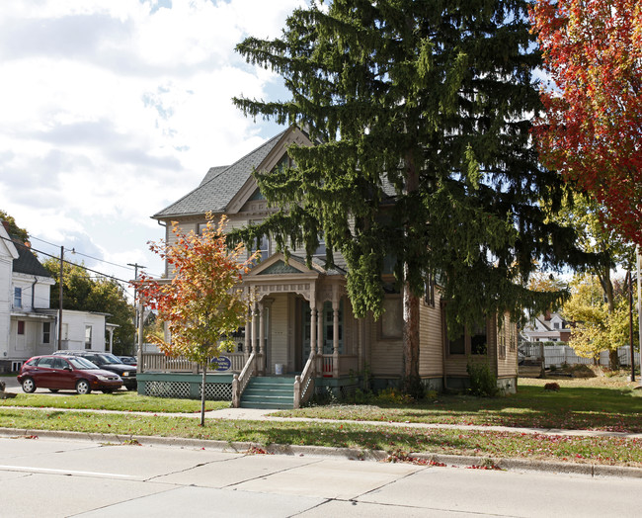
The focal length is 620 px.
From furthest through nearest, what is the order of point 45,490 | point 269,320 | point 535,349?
point 535,349 > point 269,320 > point 45,490

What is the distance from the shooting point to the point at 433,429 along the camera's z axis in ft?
44.7

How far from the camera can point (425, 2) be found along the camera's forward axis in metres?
19.0

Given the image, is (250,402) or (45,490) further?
(250,402)

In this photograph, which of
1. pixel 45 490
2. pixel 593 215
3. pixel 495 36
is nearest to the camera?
pixel 45 490

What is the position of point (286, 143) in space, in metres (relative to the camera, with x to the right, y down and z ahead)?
(-1.29, -4.34, 23.38)

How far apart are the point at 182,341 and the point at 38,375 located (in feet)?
47.1

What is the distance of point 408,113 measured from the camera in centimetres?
1919

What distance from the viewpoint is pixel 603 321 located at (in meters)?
40.0

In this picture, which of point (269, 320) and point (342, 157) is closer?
point (342, 157)

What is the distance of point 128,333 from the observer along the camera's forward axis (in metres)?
66.1

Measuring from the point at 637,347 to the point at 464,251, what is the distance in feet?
89.4

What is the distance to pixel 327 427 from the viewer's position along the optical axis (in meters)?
14.1

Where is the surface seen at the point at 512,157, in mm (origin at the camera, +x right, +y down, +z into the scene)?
(5968, -3161, 19344)

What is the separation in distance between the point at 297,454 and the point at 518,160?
12.1 m

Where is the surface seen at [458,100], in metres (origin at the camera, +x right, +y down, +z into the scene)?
(4.38, -5.04, 19.69)

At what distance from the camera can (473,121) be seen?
19.9 m

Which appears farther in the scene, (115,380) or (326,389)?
(115,380)

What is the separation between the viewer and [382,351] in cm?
2267

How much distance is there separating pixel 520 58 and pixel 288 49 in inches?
294

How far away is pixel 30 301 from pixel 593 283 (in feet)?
139

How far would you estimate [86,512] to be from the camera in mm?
6930

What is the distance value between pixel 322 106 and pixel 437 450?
11.6 m
